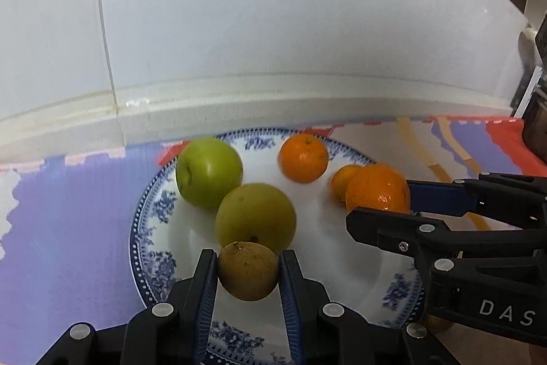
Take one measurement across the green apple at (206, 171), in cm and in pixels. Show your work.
Actual size ≈ 4.8 cm
Endpoints: (182, 196), (231, 146)
Size in pixels = √((231 − 182)² + (196 − 146)²) = 70 px
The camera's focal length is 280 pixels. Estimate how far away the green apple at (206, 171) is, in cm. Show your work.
Depth = focal length × actual size / size in pixels = 280 × 4.8 / 70 = 19.2 cm
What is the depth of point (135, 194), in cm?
20.9
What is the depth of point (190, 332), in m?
0.071
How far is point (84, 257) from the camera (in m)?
0.169
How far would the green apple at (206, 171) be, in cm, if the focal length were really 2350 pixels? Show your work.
Depth = focal length × actual size / size in pixels = 2350 × 4.8 / 70 = 161.1 cm
